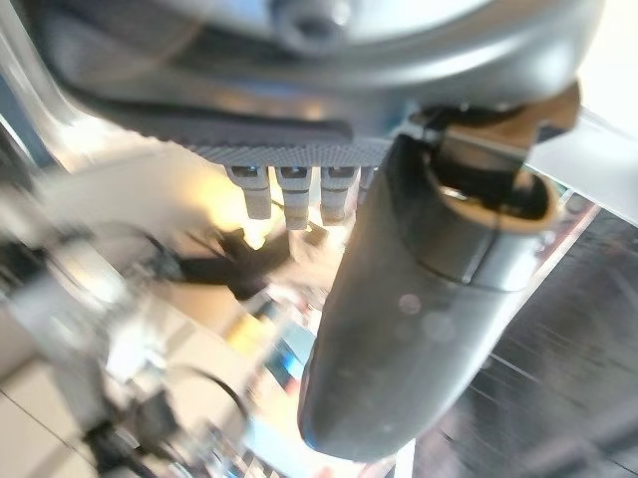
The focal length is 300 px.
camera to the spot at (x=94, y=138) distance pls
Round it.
36cm
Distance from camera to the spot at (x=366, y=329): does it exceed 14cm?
Nope
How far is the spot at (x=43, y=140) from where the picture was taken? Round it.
34cm
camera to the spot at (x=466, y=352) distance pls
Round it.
6cm
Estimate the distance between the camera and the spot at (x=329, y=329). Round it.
7cm
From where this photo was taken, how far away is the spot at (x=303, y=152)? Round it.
8cm
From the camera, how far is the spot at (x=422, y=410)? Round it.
7cm
